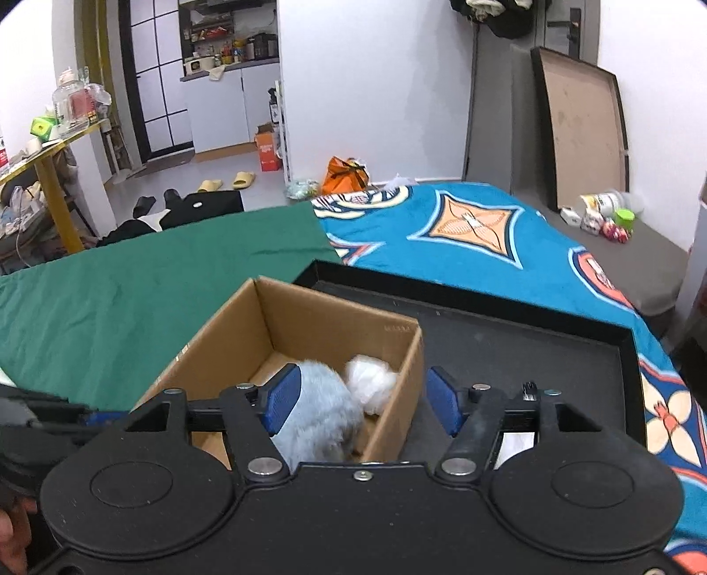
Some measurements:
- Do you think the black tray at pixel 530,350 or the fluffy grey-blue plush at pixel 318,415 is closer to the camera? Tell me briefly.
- Going with the fluffy grey-blue plush.
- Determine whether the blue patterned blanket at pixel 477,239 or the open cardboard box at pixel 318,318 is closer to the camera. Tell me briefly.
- I'd say the open cardboard box.
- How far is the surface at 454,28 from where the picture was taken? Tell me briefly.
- Roughly 113.2 centimetres.
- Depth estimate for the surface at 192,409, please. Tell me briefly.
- I'd estimate 8.2 centimetres.
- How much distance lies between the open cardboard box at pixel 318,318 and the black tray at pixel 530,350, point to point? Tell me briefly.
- approx 23.0 centimetres
